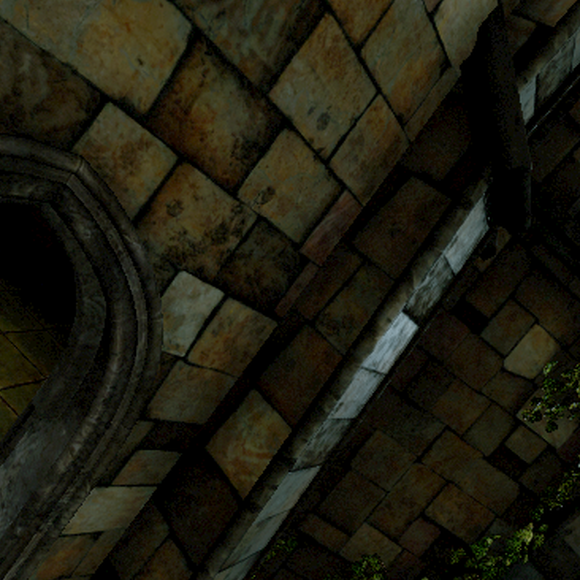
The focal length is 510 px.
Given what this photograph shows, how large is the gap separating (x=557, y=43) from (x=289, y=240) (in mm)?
1752

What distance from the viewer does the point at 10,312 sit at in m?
8.64

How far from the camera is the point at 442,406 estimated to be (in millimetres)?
5141

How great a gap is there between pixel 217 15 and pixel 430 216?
1.57 metres

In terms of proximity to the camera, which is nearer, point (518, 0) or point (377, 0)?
point (377, 0)

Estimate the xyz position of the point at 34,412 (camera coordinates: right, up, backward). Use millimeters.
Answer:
(-1541, -739, -2868)

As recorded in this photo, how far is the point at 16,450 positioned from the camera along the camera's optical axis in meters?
2.83

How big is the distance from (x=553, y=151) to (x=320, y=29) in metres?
3.37

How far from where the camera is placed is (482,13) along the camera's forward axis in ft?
9.61

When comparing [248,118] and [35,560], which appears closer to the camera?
[248,118]

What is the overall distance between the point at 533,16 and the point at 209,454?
3.14 metres

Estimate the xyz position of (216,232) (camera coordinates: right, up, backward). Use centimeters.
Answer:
(-37, 28, -246)

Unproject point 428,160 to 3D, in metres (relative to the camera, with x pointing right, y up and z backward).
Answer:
(0.77, 0.73, -3.04)

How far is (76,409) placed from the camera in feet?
8.63

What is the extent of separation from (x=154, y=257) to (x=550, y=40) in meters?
2.39

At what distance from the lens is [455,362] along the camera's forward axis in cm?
507

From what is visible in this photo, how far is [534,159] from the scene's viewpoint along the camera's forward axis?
4.83m

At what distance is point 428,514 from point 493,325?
2070 mm

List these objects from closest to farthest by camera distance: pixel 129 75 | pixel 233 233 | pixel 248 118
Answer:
1. pixel 129 75
2. pixel 248 118
3. pixel 233 233

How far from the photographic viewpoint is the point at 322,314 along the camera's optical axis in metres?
3.09

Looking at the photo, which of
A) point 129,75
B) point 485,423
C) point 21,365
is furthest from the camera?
point 21,365

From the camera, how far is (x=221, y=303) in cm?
275

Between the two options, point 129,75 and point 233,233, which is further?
point 233,233
